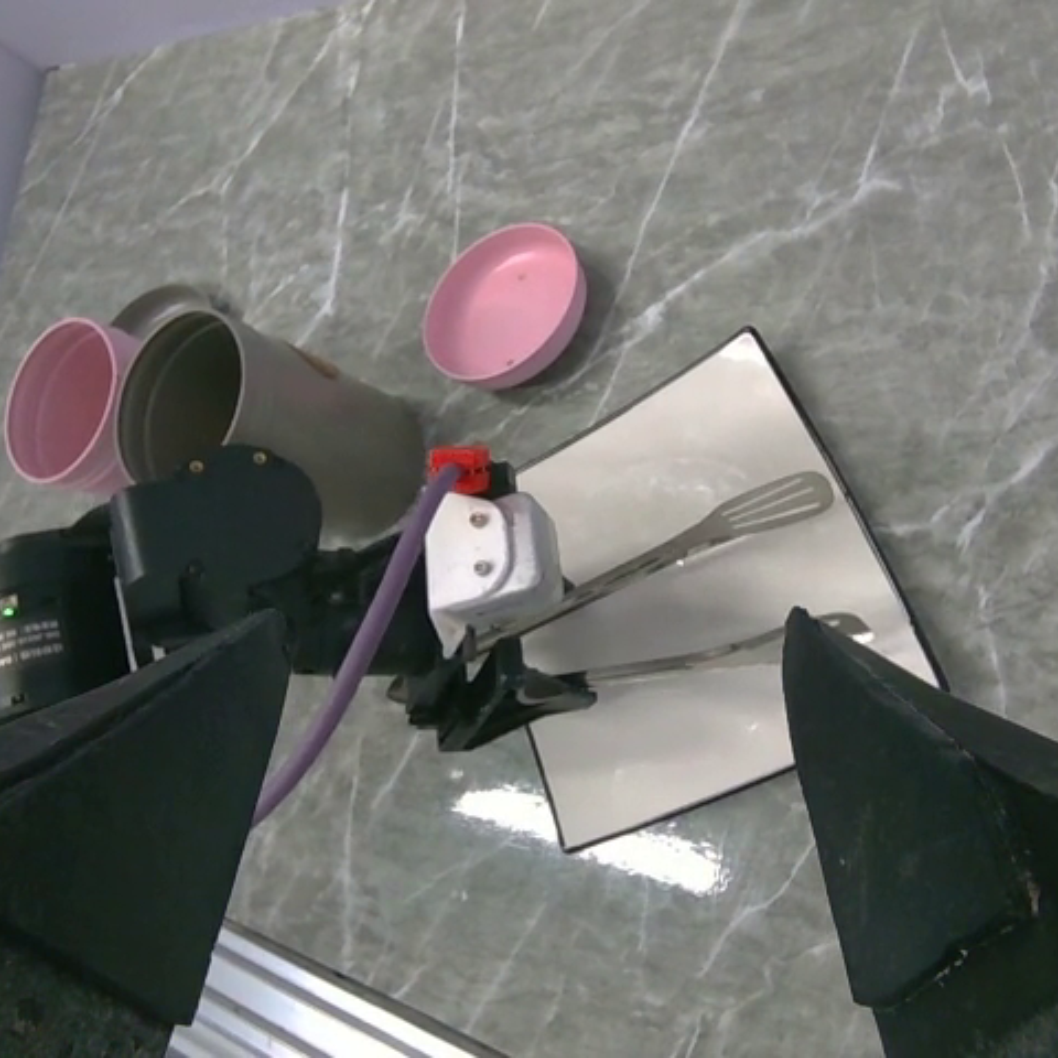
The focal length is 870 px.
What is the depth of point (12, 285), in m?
0.86
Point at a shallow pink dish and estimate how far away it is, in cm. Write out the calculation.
Position in the image: (508, 303)
Opposite edges: (443, 372), (570, 244)
Apparent size = √((570 - 443)² + (372 - 244)²) = 180 px
Physical size ≈ 11.2 cm
Distance from the camera = focal length × physical size / apparent size = 870 × 11.2 / 180 = 54.1 cm
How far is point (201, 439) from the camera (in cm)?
53.7
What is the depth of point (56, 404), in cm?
56.8
